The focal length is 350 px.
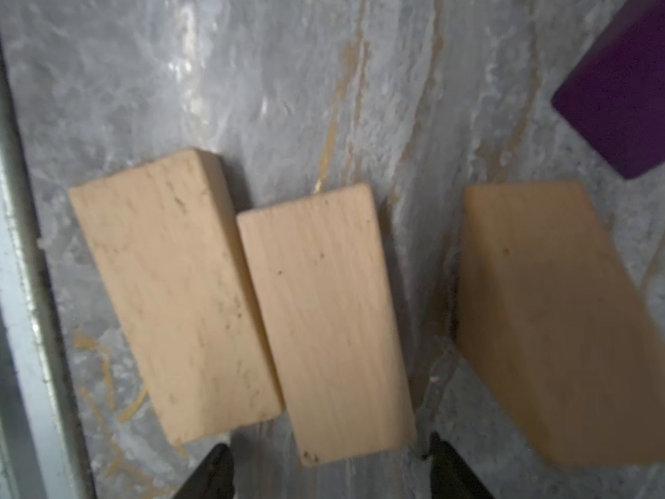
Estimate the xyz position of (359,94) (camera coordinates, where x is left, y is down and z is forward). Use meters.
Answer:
(-0.006, -0.033, 0.082)

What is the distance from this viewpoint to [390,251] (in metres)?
0.088

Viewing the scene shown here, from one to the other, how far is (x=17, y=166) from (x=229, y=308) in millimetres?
60

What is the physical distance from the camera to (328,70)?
0.081 meters

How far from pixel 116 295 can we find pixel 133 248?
1.0 cm

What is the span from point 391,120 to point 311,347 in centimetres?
5.3

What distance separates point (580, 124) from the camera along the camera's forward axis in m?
0.083

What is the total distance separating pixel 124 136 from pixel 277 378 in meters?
0.064

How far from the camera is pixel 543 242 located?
7.1 centimetres

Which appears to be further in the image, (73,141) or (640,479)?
(640,479)

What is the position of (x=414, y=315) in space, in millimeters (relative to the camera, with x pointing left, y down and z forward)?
(-22, 16, 92)

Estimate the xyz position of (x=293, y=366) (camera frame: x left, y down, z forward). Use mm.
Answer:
(9, 25, 77)

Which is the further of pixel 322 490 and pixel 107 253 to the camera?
pixel 322 490

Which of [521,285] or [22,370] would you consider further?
[22,370]

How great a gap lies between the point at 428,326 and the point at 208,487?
0.064m

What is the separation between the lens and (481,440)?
9.9 cm

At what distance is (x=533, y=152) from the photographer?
0.281ft

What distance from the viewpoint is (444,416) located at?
0.097 m

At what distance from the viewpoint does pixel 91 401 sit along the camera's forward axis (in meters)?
0.092

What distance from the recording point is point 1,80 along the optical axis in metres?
0.080

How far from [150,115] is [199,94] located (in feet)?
0.041
